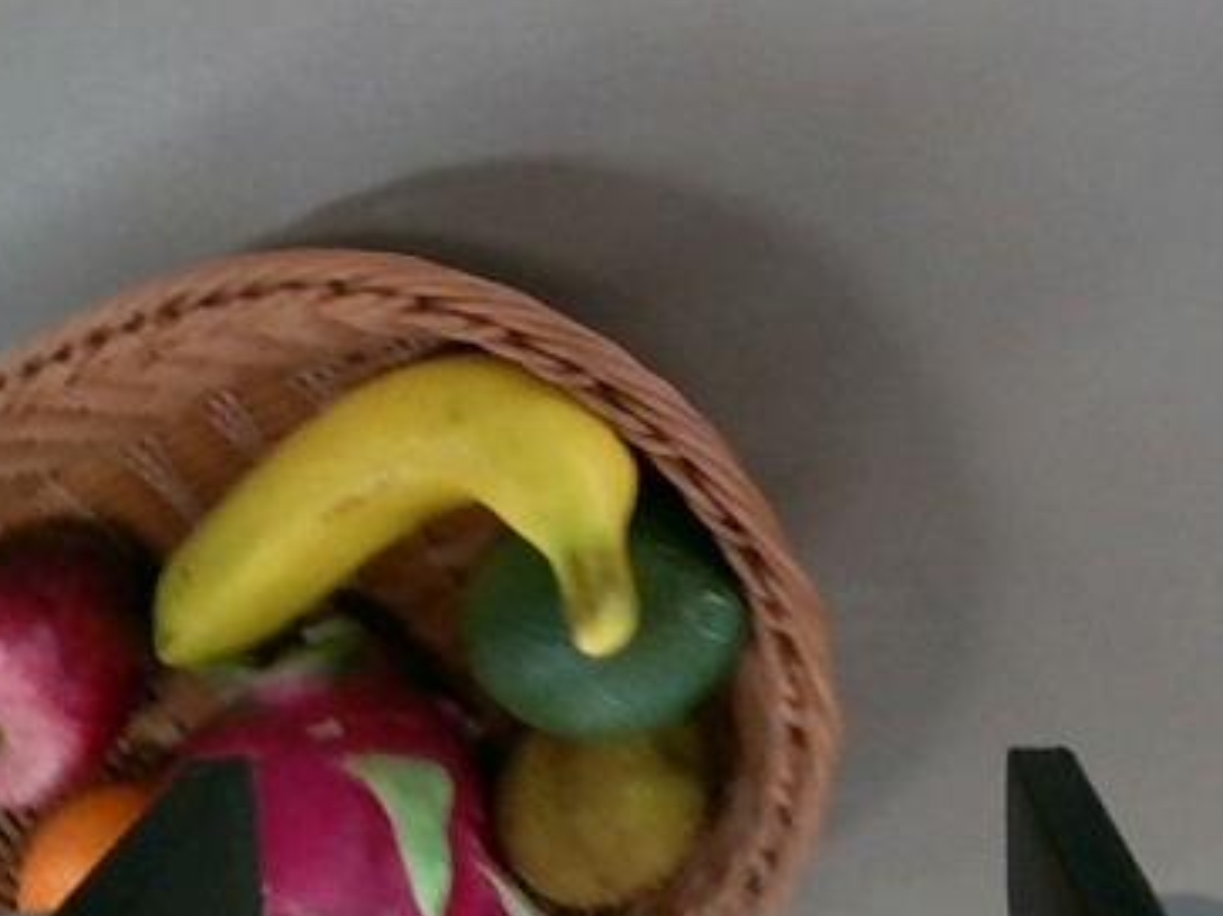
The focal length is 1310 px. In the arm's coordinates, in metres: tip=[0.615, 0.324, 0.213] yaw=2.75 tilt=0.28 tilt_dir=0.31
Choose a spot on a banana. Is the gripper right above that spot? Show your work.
Banana: at (446, 432)
Spot straight below the gripper: (836, 296)
Error right in the image ≈ -0.088 m
Error up in the image ≈ -0.019 m
Image right, in the arm's axes = (cos(yaw), sin(yaw)) = (cos(2.75), sin(2.75)) = (-0.924, 0.382)
Image up, in the arm's axes = (-sin(yaw), cos(yaw)) = (-0.382, -0.924)
Move = error right × image right + error up × image up = -0.088 × (-0.924, 0.382) + (-0.019) × (-0.382, -0.924) = (0.089, -0.016) m
Goal = tip + move = (0.615, 0.324) + (0.089, -0.016) = (0.704, 0.308) m
Length of the move = √(0.089² + (-0.016)²) = 0.090 m
Lined up (within 0.02 m)? 0.090 ≥ 0.02, so no
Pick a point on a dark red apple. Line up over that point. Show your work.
Dark red apple: at (11, 668)
Spot straight below the gripper: (836, 296)
Error right in the image ≈ -0.214 m
Error up in the image ≈ -0.093 m
Image right, in the arm's axes = (cos(yaw), sin(yaw)) = (cos(2.75), sin(2.75)) = (-0.924, 0.382)
Image up, in the arm's axes = (-sin(yaw), cos(yaw)) = (-0.382, -0.924)
Move = error right × image right + error up × image up = -0.214 × (-0.924, 0.382) + (-0.093) × (-0.382, -0.924) = (0.233, 0.004) m
Goal = tip + move = (0.615, 0.324) + (0.233, 0.004) = (0.848, 0.328) m
Length of the move = √(0.233² + 0.004²) = 0.233 m
Lined up already (within 0.02 m)? 0.233 ≥ 0.02, so no
